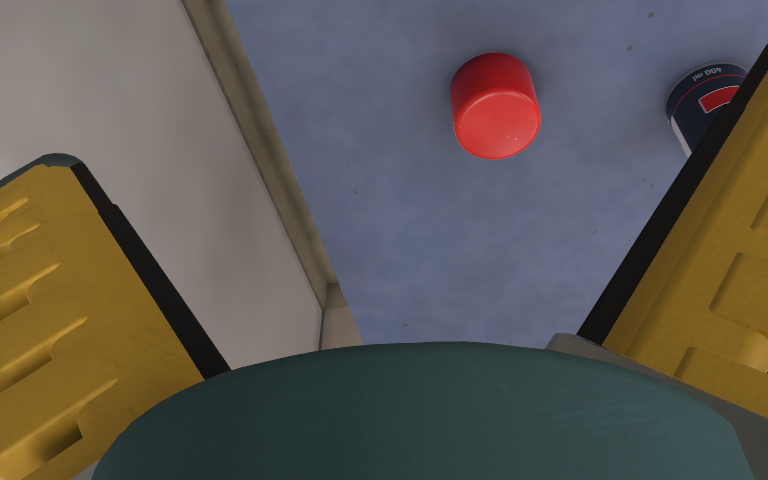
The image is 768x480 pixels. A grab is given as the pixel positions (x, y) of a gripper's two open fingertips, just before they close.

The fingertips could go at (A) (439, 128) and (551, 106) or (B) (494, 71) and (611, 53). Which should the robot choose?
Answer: A

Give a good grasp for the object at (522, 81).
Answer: [[438, 115], [549, 90]]

